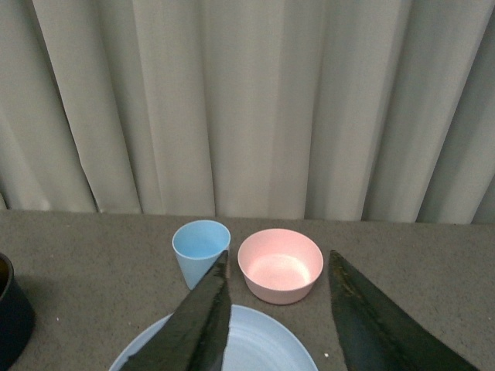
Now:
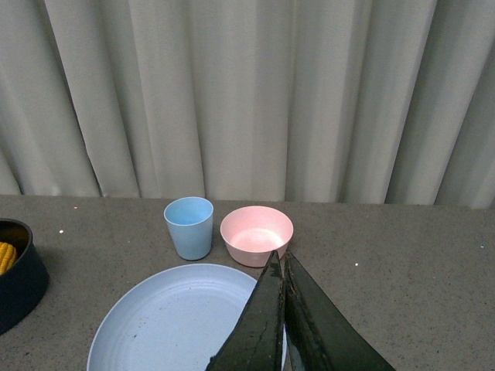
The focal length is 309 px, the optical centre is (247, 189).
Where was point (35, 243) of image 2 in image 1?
[20, 272]
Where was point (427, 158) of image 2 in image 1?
[468, 172]
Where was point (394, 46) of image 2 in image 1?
[442, 45]
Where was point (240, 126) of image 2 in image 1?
[259, 136]
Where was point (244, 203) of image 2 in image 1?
[260, 222]
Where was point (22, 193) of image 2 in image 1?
[8, 207]
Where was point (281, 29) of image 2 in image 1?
[312, 24]
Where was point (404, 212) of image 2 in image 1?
[440, 233]
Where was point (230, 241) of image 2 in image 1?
[247, 271]
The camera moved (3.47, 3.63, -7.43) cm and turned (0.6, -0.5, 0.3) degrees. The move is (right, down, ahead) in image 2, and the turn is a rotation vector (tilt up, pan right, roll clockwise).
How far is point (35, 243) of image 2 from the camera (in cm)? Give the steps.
In image 1: (20, 272)
Lens distortion: small
With the camera's turn undone = (20, 272) rotated by (-0.6, 0.5, -0.3) degrees = (24, 276)
Disparity in y = 276 − 243 = 33 px
Pixels from centre = 276 − 189 = 87 px
Depth = (focal length × move down − pixels from centre × move ahead) / disparity = (309 × 3.63 − 87 × (-7.43)) / 33 = (1121.67 − (-646.41)) / 33 = 1768.08 / 33 = 53.6 cm
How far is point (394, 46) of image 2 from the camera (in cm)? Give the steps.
In image 1: (442, 45)
Lens distortion: small
With the camera's turn undone = (442, 45) rotated by (-0.6, 0.5, -0.3) degrees = (444, 47)
Disparity in x = 444 − 394 = 50 px
Pixels from centre = 444 − 247 = 197 px
Depth = (focal length × move right − pixels from centre × move ahead) / disparity = (309 × 3.47 − 197 × (-7.43)) / 50 = (1072.23 − (-1463.71)) / 50 = 2535.94 / 50 = 50.7 cm
